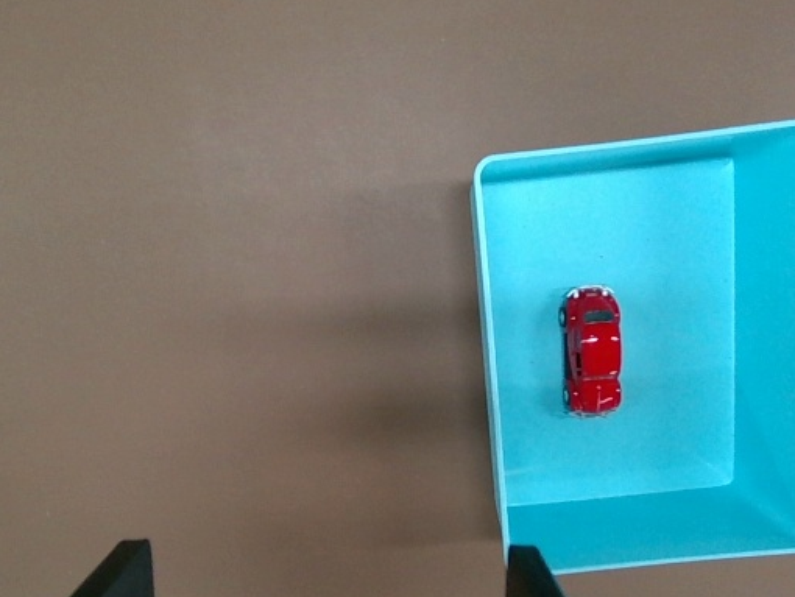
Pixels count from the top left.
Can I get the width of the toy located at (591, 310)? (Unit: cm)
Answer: From the image, the width of the toy located at (591, 310) is estimated at 4.5 cm.
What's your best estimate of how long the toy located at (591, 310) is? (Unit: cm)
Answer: End to end, the toy located at (591, 310) spans about 11.0 cm.
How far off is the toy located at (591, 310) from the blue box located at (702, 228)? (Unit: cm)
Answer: Straight-line distance, the blue box located at (702, 228) to the toy located at (591, 310): 12.4 cm.
